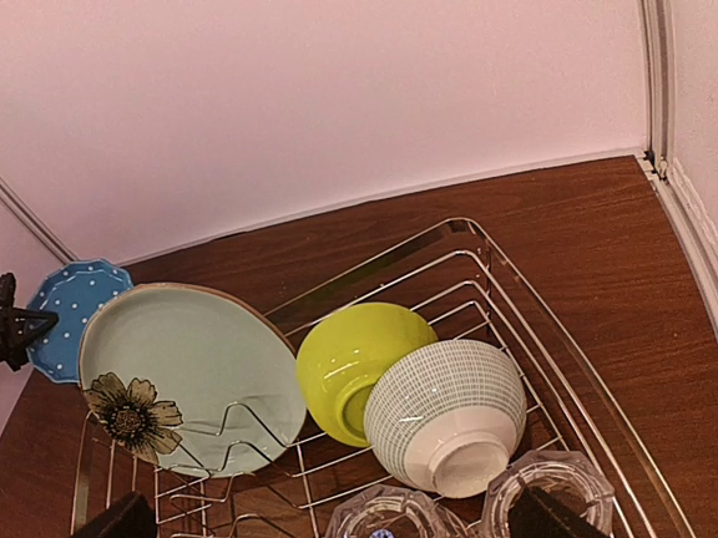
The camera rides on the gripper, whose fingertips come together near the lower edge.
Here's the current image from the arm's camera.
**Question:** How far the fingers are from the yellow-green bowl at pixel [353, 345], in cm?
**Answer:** 18.7 centimeters.

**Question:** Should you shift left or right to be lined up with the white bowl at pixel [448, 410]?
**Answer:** Right.

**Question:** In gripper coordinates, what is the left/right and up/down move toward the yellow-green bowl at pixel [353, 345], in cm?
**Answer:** Right: 1.5 centimeters / down: 5.4 centimeters.

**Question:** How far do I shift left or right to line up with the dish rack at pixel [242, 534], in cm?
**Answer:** Left: 7.9 centimeters.

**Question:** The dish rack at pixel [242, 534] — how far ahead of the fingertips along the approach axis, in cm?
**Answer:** 15.9 centimeters.

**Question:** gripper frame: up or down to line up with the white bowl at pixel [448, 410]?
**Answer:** Down.

